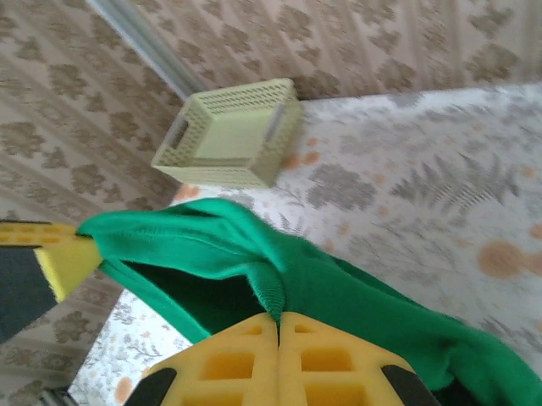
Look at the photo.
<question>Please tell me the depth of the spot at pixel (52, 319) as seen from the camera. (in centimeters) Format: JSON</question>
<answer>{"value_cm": 66.0}</answer>
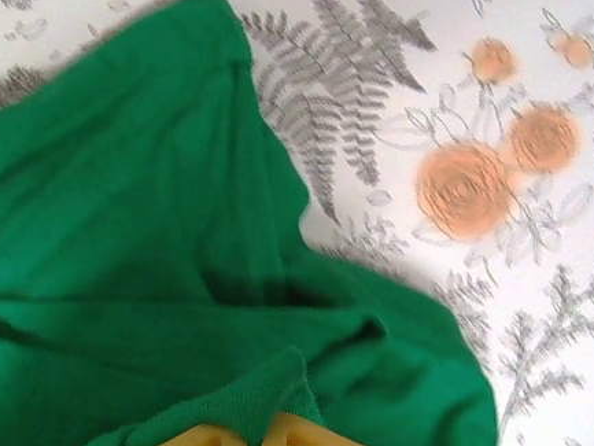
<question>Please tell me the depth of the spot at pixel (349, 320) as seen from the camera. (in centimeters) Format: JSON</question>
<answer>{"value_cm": 19.1}</answer>
